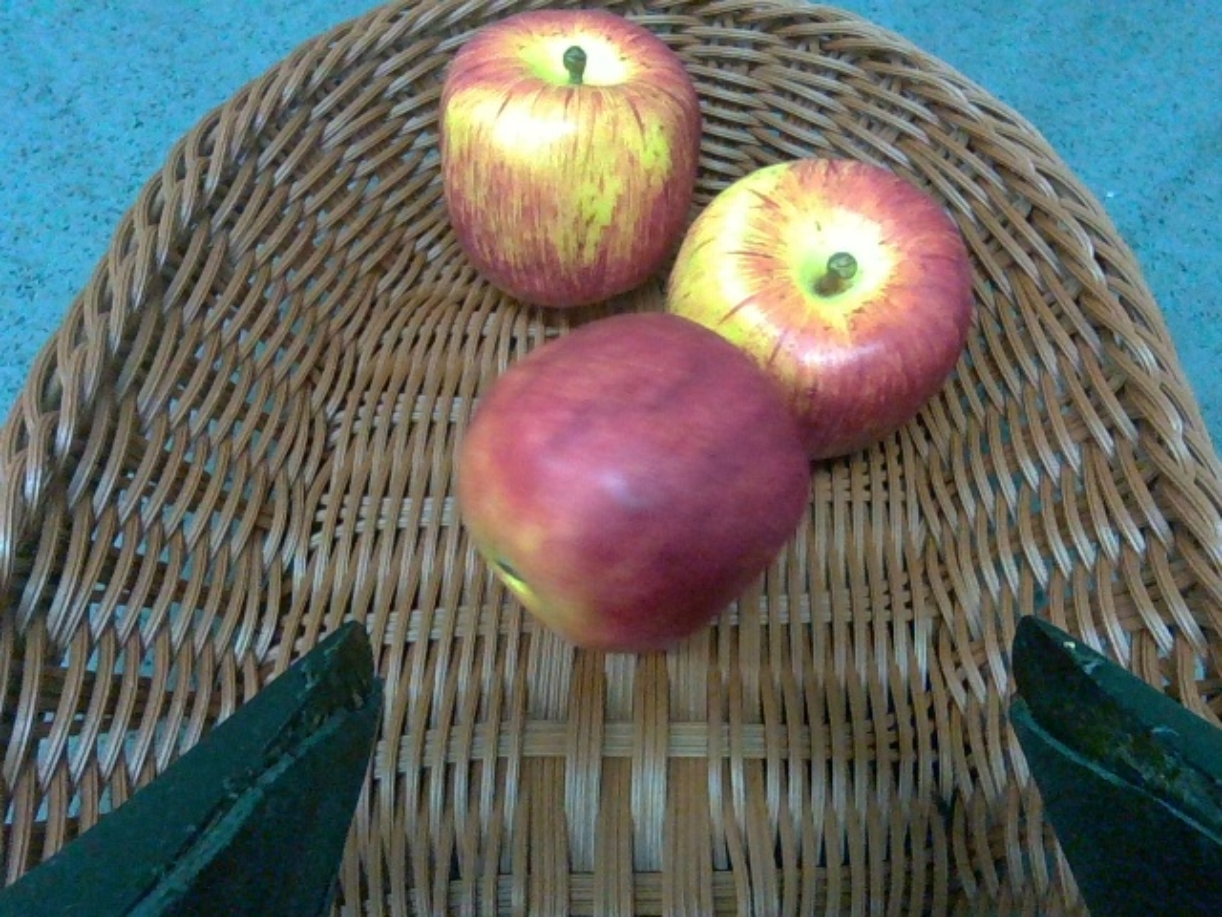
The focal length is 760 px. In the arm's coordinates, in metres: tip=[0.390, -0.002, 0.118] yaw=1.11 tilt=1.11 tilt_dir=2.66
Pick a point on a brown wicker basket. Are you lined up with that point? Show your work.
Brown wicker basket: at (243, 409)
Going straight down, the gripper lands at: (628, 769)
Error right in the image ≈ -0.099 m
Error up in the image ≈ 0.078 m
Image right, in the arm's axes = (cos(yaw), sin(yaw)) = (cos(1.11), sin(1.11)) = (0.445, 0.896)
Image up, in the arm's axes = (-sin(yaw), cos(yaw)) = (-0.896, 0.445)
Move = error right × image right + error up × image up = -0.099 × (0.445, 0.896) + 0.078 × (-0.896, 0.445) = (-0.114, -0.054) m
New position = tip + move = (0.390, -0.002) + (-0.114, -0.054) = (0.276, -0.056) m
Length of the move = √((-0.114)² + (-0.054)²) = 0.126 m
Lined up (within 0.02 m)? 0.126 ≥ 0.02, so no
